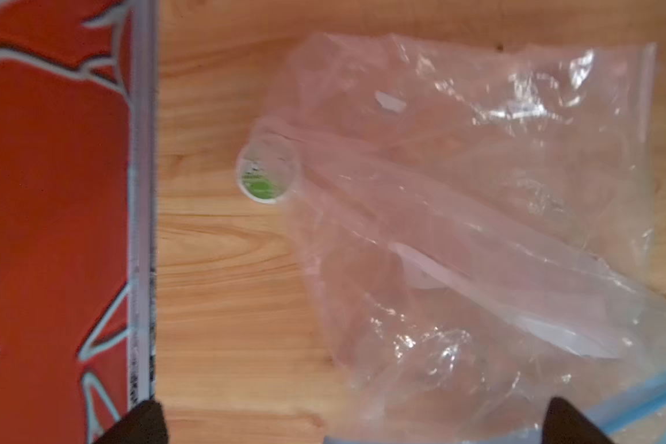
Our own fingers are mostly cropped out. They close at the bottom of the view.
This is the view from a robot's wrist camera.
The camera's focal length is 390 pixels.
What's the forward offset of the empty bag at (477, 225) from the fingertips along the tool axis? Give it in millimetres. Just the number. 160
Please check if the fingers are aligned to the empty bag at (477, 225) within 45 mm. nope
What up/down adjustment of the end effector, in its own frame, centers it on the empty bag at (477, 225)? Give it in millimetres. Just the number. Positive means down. 42
